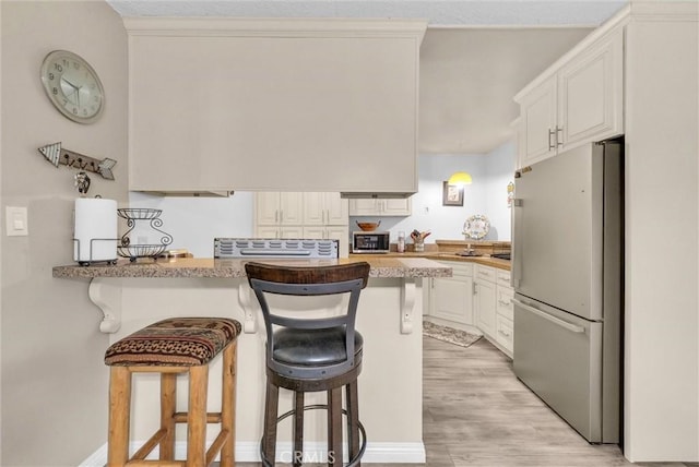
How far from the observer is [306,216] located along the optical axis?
160 inches

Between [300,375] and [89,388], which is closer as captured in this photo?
[300,375]

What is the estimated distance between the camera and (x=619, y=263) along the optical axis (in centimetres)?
176

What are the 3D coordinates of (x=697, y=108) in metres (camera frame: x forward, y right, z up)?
(1.64, 1.73, 0.62)

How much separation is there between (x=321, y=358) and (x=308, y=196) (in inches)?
120

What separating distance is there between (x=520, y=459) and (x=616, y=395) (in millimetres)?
636

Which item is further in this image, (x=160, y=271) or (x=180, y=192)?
(x=180, y=192)

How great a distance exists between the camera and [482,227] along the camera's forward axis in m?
4.68

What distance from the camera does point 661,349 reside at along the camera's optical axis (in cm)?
165

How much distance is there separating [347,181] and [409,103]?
556 mm

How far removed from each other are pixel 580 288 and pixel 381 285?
1.13 metres

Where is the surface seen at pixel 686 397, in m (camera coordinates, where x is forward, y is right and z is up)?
(1.65, 1.69, -0.82)

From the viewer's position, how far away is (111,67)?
171 cm

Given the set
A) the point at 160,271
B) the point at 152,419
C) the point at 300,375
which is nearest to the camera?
the point at 300,375

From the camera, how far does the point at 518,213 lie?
8.05 feet

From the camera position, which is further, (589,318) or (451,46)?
(451,46)

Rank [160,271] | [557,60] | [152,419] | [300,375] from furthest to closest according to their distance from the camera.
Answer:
1. [557,60]
2. [152,419]
3. [160,271]
4. [300,375]

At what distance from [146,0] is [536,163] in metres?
2.49

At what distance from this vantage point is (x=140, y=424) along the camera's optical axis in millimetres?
1710

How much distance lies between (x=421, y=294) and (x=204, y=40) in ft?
5.95

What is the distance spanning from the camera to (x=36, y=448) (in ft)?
4.35

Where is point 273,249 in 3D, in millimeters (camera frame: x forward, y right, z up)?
(1736, -400, -83)

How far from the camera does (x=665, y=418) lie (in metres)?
1.66
